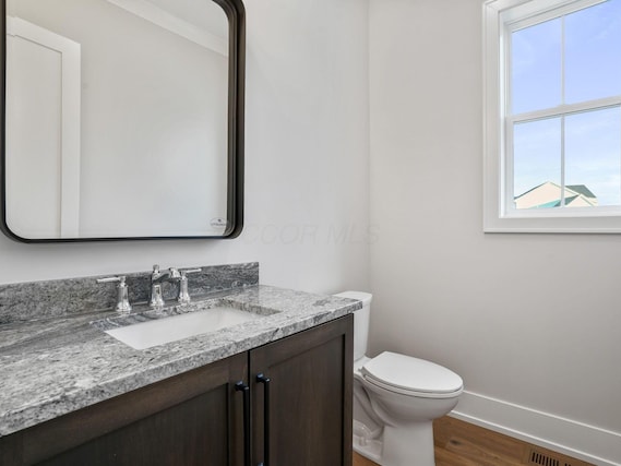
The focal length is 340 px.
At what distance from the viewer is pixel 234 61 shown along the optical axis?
1408mm

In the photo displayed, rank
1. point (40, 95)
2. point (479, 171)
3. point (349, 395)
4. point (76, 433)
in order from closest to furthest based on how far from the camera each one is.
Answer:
point (76, 433), point (40, 95), point (349, 395), point (479, 171)

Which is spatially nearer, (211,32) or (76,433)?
(76,433)

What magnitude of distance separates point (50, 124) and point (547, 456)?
97.6 inches

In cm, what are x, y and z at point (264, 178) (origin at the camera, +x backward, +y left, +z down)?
(-158, 22, -26)

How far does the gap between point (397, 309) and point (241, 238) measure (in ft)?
4.05

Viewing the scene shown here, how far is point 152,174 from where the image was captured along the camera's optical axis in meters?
1.19

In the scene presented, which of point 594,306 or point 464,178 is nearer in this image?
point 594,306

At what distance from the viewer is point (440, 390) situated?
56.0 inches

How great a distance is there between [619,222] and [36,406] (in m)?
2.13

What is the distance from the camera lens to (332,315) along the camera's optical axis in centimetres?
106

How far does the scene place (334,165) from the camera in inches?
79.0

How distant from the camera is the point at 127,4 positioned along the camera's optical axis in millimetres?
1126

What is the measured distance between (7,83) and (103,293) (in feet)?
2.04

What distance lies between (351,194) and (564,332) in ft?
4.40

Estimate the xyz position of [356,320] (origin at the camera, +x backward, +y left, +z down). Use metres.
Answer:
(-1.78, -0.24, 0.46)

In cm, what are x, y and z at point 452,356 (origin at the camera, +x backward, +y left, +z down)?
(-201, -85, 74)

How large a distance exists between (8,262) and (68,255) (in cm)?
14

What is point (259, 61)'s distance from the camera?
1556 millimetres

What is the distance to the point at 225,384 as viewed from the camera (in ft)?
2.52

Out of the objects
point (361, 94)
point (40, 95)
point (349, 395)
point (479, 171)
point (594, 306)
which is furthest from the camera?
point (361, 94)

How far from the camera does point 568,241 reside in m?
1.67
